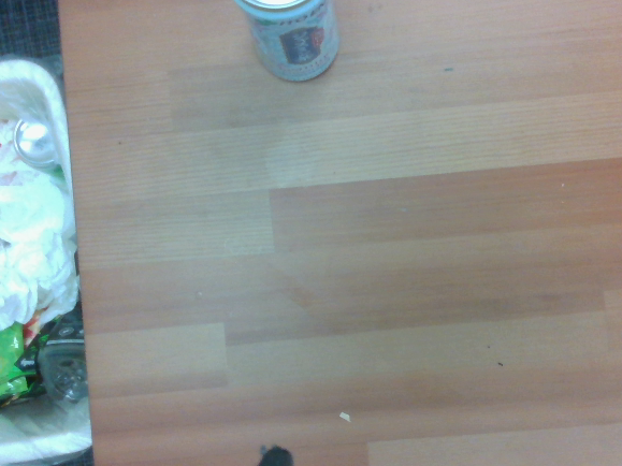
(1) Can you estimate how far the can at (285, 23) is from the point at (188, 10), in mm? Tell me briefly.
Solution: Around 150 mm.
(2) Can you estimate how far the point at (337, 253) is from the point at (621, 184), in mm? Tell me briefly.
Solution: Around 187 mm.
(3) Can you estimate how far the point at (427, 316) is from the point at (447, 0), in mm? Tell me briefly.
Solution: Around 206 mm.
(4) Can you estimate how far the point at (95, 420) is from the point at (138, 275), in mm? Tell me briefly.
Solution: Around 96 mm.
(5) 600 mm — is the can at (285, 23) closer than that to the camera? Write 1 for yes and 0 for no.
Solution: 1
(6) Distance of the point at (427, 316) from the lens, in mm? Tell me briefly.
Solution: Roughly 417 mm.
(7) So how far away from us is the point at (138, 275) in this picture, in mm? Tell me briefly.
Solution: 423 mm, roughly.
(8) is the camera less than 290 mm away from the point at (188, 10)
Write 1 for yes and 0 for no.
Solution: 0
